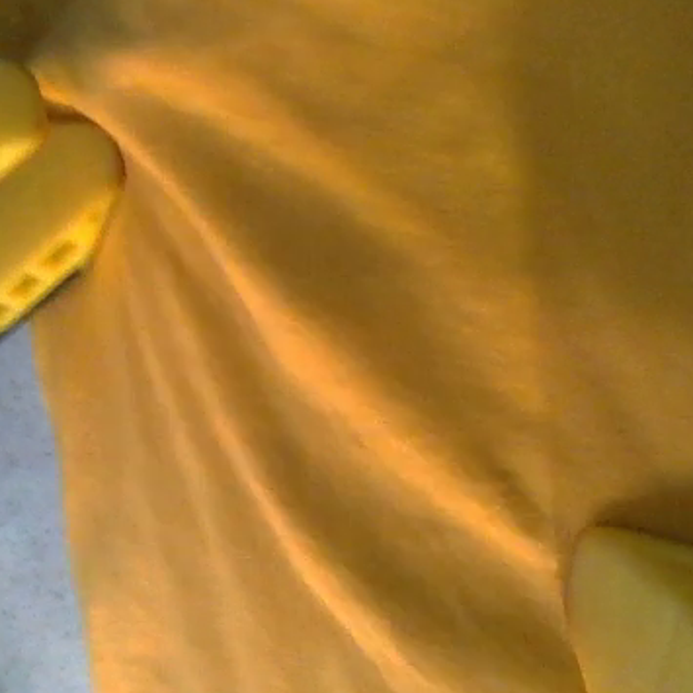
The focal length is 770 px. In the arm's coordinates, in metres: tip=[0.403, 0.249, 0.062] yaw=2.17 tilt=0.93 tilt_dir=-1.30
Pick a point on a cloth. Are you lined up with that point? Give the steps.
Cloth: pixel (489, 258)
Where the gripper would land if it went straight down: (437, 494)
Gap right in the image ≈ 0.004 m
Gap up in the image ≈ 0.035 m
Image right, in the arm's axes = (cos(yaw), sin(yaw)) = (cos(2.17), sin(2.17)) = (-0.564, 0.826)
Image up, in the arm's axes = (-sin(yaw), cos(yaw)) = (-0.826, -0.564)
Move = gap right · image right + gap up · image up = 0.004 · (-0.564, 0.826) + 0.035 · (-0.826, -0.564) = (-0.031, -0.016) m
Goal = tip + move = (0.403, 0.249) + (-0.031, -0.016) = (0.372, 0.233) m
Distance to move = √((-0.031)² + (-0.016)²) = 0.035 m
Lined up (within 0.02 m)? 0.035 ≥ 0.02, so no
